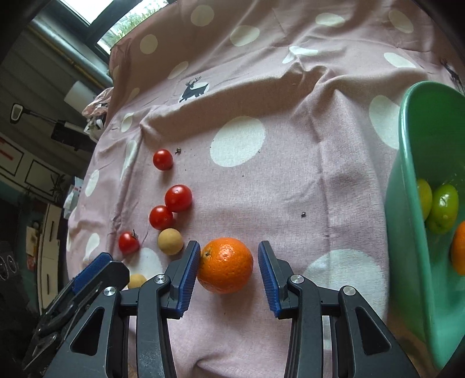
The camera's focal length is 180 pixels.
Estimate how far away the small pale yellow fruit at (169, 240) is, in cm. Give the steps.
Physical size ≈ 2.6 cm
Edges: (163, 230), (177, 253)
Size in pixels = sqrt((177 - 163)^2 + (253 - 230)^2) = 27 px
Depth = focal length * physical size / size in pixels = 180 * 2.6 / 27 = 17.3 cm
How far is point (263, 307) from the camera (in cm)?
11.8
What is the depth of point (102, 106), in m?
0.50
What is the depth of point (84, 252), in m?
0.26
